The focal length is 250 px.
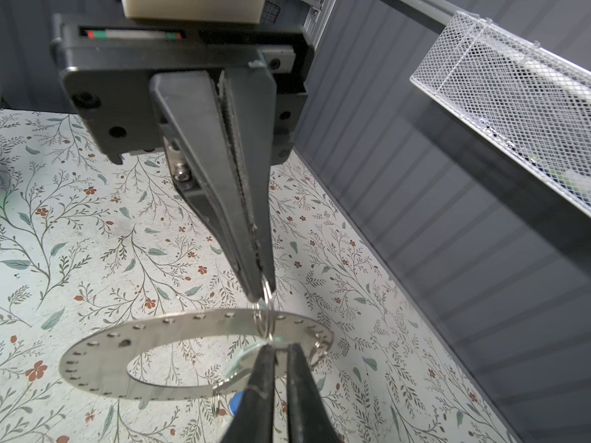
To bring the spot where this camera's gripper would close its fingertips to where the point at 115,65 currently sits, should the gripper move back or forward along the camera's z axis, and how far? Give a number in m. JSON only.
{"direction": "back", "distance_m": 0.018}

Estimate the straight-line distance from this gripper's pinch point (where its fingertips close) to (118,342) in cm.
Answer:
6.7

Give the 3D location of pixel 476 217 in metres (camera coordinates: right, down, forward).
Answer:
(0.367, -0.008, 0.528)

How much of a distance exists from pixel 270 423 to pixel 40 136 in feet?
2.24

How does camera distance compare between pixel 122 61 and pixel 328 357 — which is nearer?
pixel 122 61

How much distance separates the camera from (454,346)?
60.1 centimetres

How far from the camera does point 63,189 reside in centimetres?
42.4

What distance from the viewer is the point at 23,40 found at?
1.520ft

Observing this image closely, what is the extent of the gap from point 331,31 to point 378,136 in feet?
1.11

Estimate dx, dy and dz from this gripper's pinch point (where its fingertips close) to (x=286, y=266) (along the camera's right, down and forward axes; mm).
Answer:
(-15, 41, 432)

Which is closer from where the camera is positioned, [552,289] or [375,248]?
[552,289]

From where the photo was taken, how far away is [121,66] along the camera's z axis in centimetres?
7.7

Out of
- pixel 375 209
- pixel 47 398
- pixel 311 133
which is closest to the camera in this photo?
pixel 47 398

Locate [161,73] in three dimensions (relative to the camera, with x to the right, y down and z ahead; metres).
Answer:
(-0.046, -0.048, 0.082)

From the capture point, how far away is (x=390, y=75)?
0.62m

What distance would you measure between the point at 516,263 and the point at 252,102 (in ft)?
1.96

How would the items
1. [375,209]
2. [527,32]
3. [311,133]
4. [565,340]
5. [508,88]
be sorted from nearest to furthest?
[508,88]
[527,32]
[565,340]
[375,209]
[311,133]

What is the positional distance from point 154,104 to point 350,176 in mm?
705

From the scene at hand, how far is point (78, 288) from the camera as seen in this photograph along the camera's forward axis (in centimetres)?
34.5

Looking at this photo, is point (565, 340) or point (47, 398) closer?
point (47, 398)

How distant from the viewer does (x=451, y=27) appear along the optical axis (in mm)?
409

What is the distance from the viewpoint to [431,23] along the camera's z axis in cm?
53.2

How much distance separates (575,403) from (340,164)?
2.142 feet

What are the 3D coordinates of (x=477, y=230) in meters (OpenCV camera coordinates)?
(0.370, 0.016, 0.530)

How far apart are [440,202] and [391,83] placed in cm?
29.4

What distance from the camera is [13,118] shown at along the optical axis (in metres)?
0.47

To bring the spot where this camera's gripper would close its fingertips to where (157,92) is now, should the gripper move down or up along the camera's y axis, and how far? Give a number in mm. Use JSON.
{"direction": "up", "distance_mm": 90}
